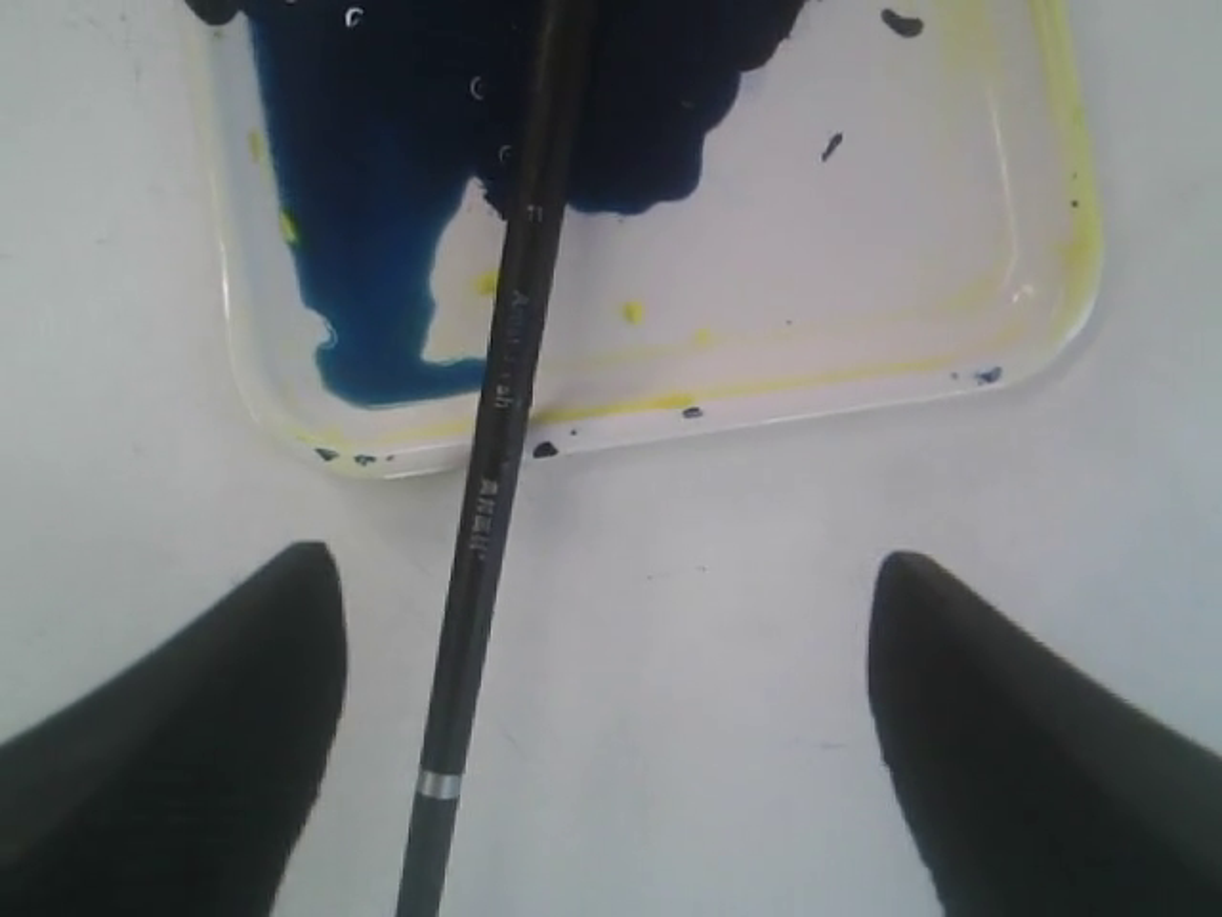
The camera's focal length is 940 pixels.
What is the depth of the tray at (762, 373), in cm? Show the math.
Real size ≈ 21.3 cm
Edge pixels: (222, 239), (1100, 239)
Size in pixels = 1100 - 222 = 878 px
Depth = focal length · real size / size in pixels = 940 · 21.3 / 878 = 22.8 cm
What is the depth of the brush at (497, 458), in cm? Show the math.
Real size ≈ 1.2 cm
Edge pixels: (471, 454), (520, 462)
Size in pixels = √((520 - 471)² + (462 - 454)²) = 50 px
Depth = focal length · real size / size in pixels = 940 · 1.2 / 50 = 22.6 cm
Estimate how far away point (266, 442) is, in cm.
22.8
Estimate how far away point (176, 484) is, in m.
0.23
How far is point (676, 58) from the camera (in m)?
0.23
